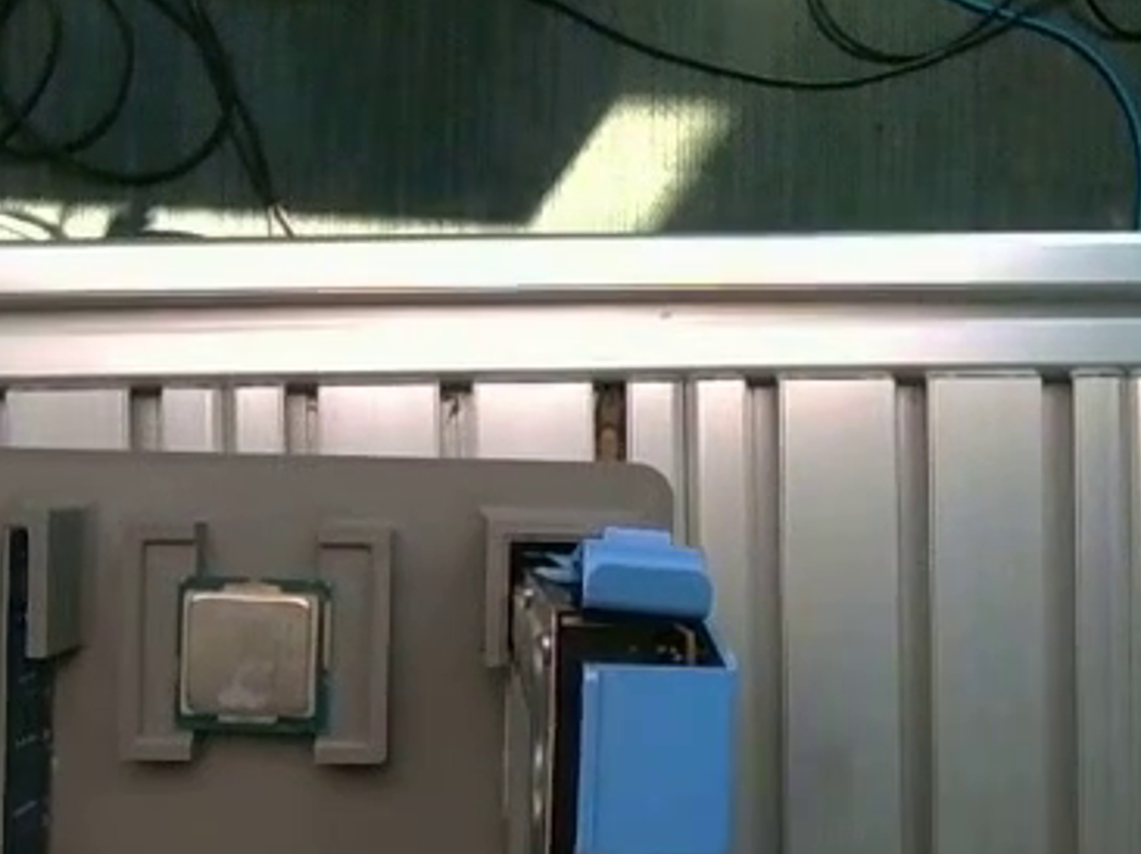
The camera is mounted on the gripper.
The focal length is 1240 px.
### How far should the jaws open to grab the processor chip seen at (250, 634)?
0.034 m

